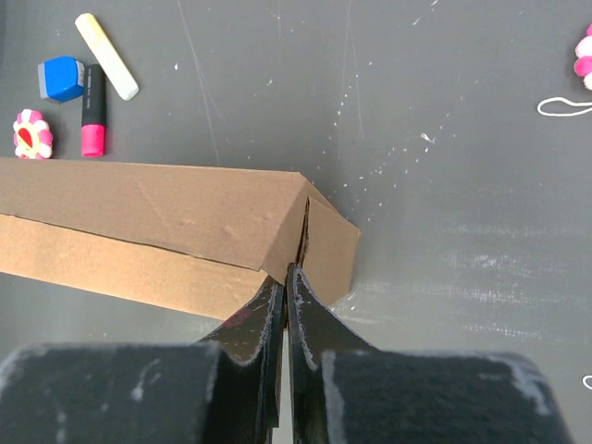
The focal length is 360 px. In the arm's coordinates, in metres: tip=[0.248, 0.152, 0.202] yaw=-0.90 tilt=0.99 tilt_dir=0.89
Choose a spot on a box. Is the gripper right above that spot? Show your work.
Box: at (188, 240)
Where the gripper would land: (337, 266)
Error right in the image ≈ -0.049 m
Error up in the image ≈ 0.014 m
Image right, in the arm's axes = (cos(yaw), sin(yaw)) = (cos(-0.90), sin(-0.90)) = (0.622, -0.783)
Image up, in the arm's axes = (-sin(yaw), cos(yaw)) = (0.783, 0.622)
Move = error right × image right + error up × image up = -0.049 × (0.622, -0.783) + 0.014 × (0.783, 0.622) = (-0.020, 0.047) m
New position = tip + move = (0.248, 0.152) + (-0.020, 0.047) = (0.228, 0.199) m
Distance to move = √((-0.020)² + 0.047²) = 0.051 m
Lined up (within 0.02 m)? 0.051 ≥ 0.02, so no
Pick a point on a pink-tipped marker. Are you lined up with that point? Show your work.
Pink-tipped marker: at (95, 85)
Where the gripper would land: (337, 266)
Error right in the image ≈ -0.287 m
Error up in the image ≈ 0.195 m
Image right, in the arm's axes = (cos(yaw), sin(yaw)) = (cos(-0.90), sin(-0.90)) = (0.622, -0.783)
Image up, in the arm's axes = (-sin(yaw), cos(yaw)) = (0.783, 0.622)
Move = error right × image right + error up × image up = -0.287 × (0.622, -0.783) + 0.195 × (0.783, 0.622) = (-0.026, 0.346) m
New position = tip + move = (0.248, 0.152) + (-0.026, 0.346) = (0.222, 0.498) m
Distance to move = √((-0.026)² + 0.346²) = 0.347 m
Lined up (within 0.02 m)? 0.347 ≥ 0.02, so no
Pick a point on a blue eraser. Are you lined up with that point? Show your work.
Blue eraser: at (62, 73)
Where the gripper would land: (337, 266)
Error right in the image ≈ -0.327 m
Error up in the image ≈ 0.211 m
Image right, in the arm's axes = (cos(yaw), sin(yaw)) = (cos(-0.90), sin(-0.90)) = (0.622, -0.783)
Image up, in the arm's axes = (-sin(yaw), cos(yaw)) = (0.783, 0.622)
Move = error right × image right + error up × image up = -0.327 × (0.622, -0.783) + 0.211 × (0.783, 0.622) = (-0.038, 0.387) m
New position = tip + move = (0.248, 0.152) + (-0.038, 0.387) = (0.210, 0.539) m
Distance to move = √((-0.038)² + 0.387²) = 0.389 m
Lined up (within 0.02 m)? 0.389 ≥ 0.02, so no
